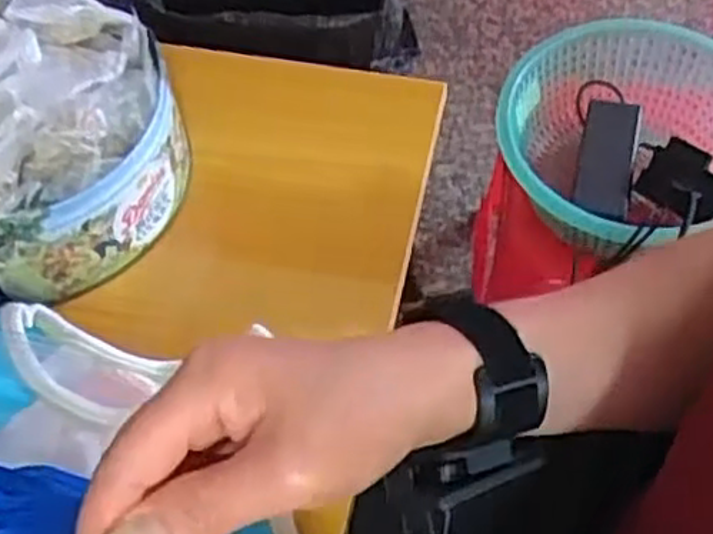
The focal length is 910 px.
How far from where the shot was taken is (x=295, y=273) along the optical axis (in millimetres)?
499

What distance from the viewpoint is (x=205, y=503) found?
0.979ft

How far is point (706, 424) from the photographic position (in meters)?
0.323

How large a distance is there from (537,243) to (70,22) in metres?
0.424

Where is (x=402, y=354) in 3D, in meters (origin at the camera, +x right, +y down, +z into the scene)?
(0.017, 0.032, 0.336)

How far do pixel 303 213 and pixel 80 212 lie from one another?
0.132 m

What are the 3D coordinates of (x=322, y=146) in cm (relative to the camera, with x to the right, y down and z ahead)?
(-2.0, -7.4, 55.8)

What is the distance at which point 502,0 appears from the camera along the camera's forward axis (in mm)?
1264

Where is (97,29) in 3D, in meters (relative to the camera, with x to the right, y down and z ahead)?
(-0.141, -0.131, 0.510)

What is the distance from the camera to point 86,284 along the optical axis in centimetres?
50.7

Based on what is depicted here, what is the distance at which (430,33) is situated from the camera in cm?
122.9

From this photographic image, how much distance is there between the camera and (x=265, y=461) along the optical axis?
298 millimetres

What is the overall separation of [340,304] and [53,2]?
0.222 m

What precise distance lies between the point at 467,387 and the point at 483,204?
2.439 feet

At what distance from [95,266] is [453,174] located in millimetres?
668

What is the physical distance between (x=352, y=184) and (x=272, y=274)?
0.266 ft

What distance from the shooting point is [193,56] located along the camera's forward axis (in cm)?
60.1

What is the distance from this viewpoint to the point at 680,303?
0.381 metres
